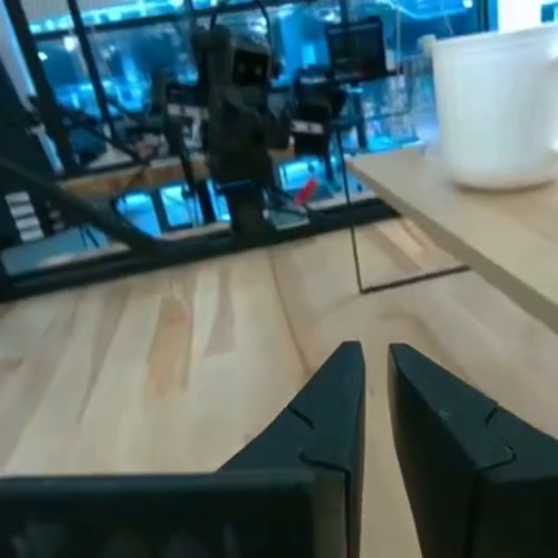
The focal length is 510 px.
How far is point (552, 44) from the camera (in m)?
0.263
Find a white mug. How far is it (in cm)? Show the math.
Pixel: (504, 72)
Endpoints: (513, 31), (532, 185)
Size in pixels = √((532 − 513)² + (185 − 31)²) = 155 px
True size ≈ 8.5 cm
Distance = focal length × true size / size in pixels = 510 × 8.5 / 155 = 28.0 cm
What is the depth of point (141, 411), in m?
0.414
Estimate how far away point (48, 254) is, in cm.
79.2
